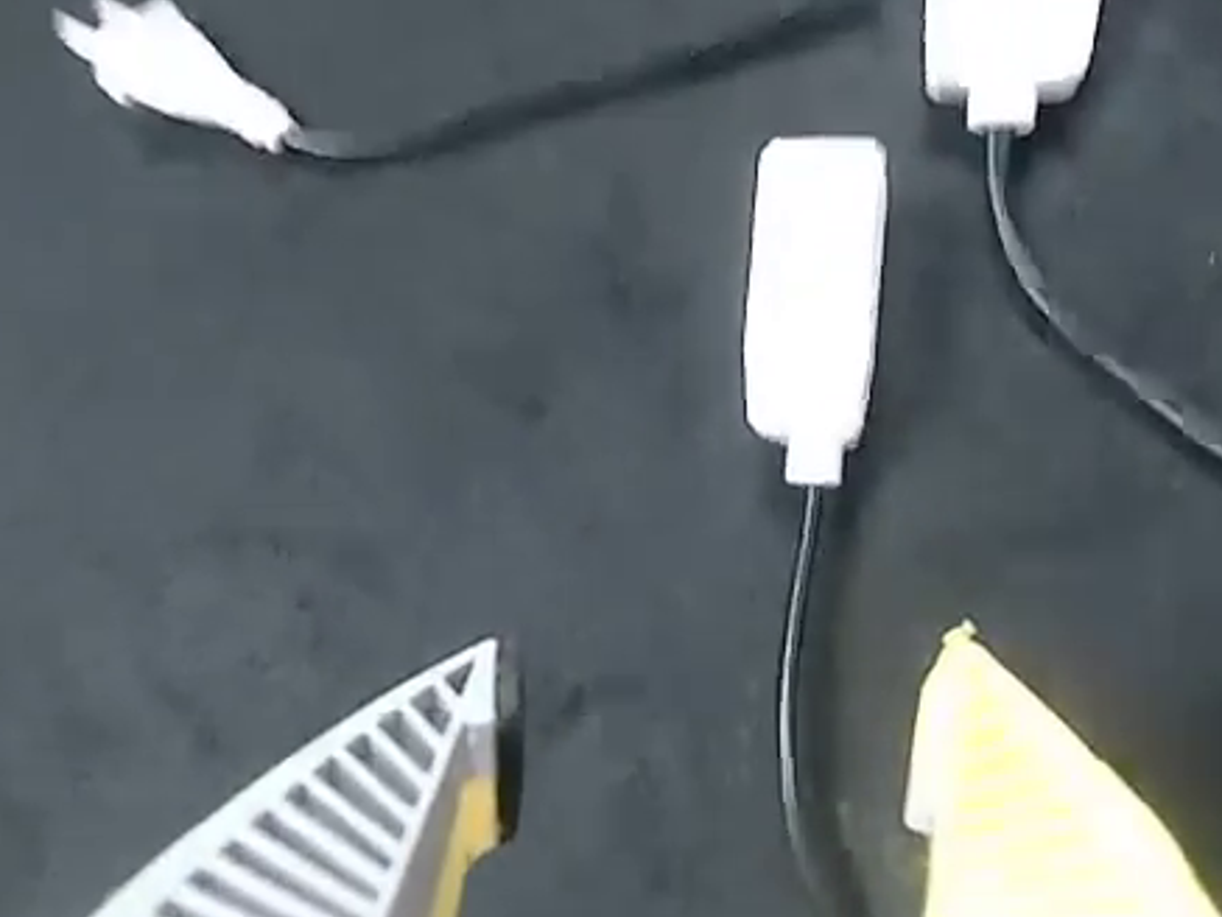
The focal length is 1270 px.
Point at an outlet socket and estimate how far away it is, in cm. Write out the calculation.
Pixel: (817, 280)
Edge pixels: (798, 484), (825, 138)
Size in the image = √((825 - 798)² + (484 - 138)²) = 347 px
Physical size ≈ 5.6 cm
Distance = focal length · physical size / size in the image = 1270 · 5.6 / 347 = 20.5 cm
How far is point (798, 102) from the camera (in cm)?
24.1
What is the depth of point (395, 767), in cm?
11.0
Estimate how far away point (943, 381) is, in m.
0.226
